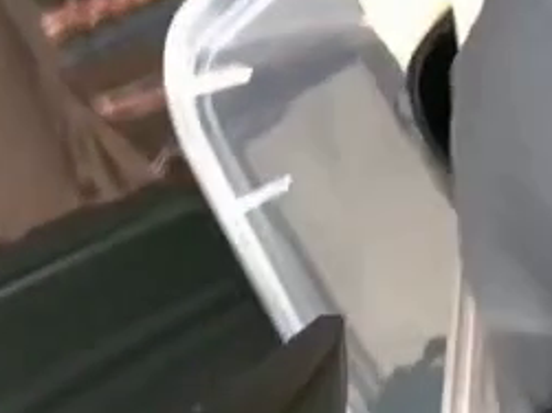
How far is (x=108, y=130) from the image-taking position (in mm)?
700

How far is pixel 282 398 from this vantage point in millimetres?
76

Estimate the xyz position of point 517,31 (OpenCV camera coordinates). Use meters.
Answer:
(0.035, -0.025, 0.099)

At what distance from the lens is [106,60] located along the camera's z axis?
65.0 centimetres

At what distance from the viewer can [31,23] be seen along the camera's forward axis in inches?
25.98

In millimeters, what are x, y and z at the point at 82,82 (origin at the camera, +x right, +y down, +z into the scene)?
(-162, -108, 667)

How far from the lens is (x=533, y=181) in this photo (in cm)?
10.0

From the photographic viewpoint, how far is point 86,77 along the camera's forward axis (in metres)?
0.66

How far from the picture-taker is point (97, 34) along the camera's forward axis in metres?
0.64

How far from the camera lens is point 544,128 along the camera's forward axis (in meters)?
0.10

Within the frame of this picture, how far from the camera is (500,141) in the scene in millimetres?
101
